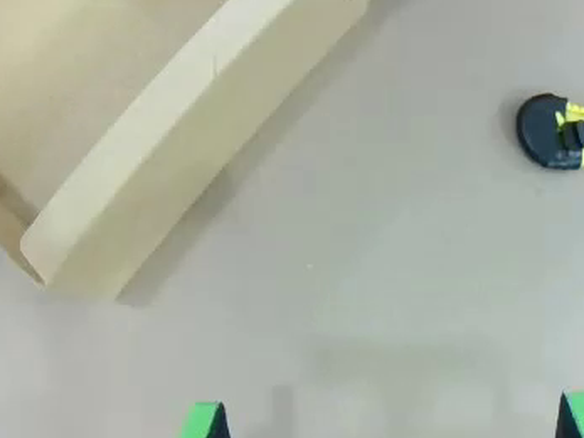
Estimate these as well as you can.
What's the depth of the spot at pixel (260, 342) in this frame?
25.9 cm
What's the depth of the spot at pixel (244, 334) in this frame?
25.9 cm
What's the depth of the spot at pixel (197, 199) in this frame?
27.0 cm
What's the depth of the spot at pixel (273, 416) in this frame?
25.3 cm
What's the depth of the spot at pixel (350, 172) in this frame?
27.2 cm
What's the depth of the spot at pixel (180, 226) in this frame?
26.7 cm
